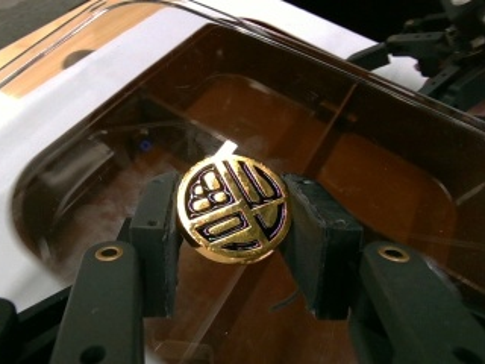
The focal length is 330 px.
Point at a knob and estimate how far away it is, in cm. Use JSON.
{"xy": [232, 209], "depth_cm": 9.1}
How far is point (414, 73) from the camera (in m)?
0.358
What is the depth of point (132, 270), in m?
0.063
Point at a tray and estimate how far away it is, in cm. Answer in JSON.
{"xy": [372, 175], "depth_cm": 27.5}
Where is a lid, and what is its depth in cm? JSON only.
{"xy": [69, 97], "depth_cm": 29.1}
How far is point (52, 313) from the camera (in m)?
0.066
